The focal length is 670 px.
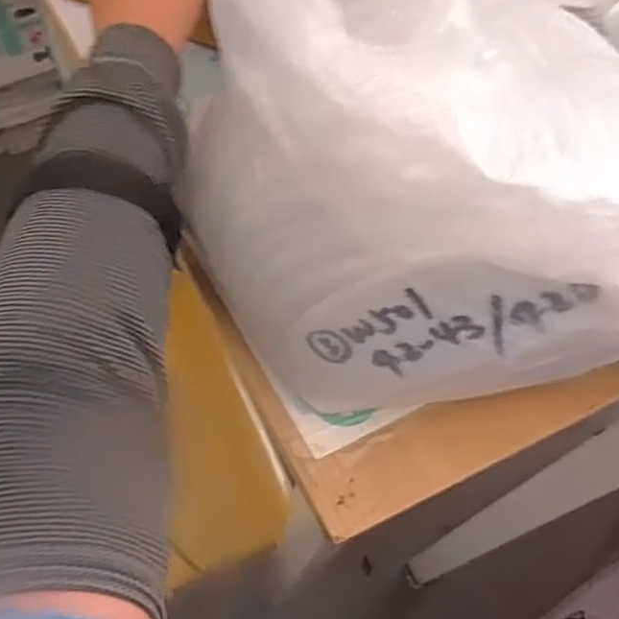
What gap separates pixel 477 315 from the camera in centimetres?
31.0

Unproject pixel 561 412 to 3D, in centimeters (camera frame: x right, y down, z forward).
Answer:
(15.2, 6.3, 42.6)

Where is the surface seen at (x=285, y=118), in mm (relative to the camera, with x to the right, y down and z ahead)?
(-11, -83, 295)

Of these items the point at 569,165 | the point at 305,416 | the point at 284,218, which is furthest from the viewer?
the point at 305,416

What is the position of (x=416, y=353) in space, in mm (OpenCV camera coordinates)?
(52, 22, 335)

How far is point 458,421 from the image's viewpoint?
42.0cm

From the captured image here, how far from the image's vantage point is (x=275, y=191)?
322mm

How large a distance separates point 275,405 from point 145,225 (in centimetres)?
14.3

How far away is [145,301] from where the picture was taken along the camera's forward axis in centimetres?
30.4

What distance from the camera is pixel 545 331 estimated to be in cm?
30.6

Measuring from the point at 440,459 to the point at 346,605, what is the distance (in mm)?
832

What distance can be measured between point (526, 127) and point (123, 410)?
0.620 feet

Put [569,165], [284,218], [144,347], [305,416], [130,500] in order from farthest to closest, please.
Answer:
1. [305,416]
2. [284,218]
3. [144,347]
4. [130,500]
5. [569,165]

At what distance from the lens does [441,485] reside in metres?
0.387

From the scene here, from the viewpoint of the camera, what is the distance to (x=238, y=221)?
13.63 inches

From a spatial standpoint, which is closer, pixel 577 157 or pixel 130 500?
pixel 577 157

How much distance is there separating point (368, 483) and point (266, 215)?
16.4 centimetres

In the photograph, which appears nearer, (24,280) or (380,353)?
(24,280)

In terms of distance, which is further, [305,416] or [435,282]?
[305,416]

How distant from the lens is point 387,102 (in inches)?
9.50

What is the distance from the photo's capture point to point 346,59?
25.1 centimetres

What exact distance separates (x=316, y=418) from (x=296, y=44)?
0.218 metres

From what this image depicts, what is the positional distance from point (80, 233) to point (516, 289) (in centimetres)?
19.3
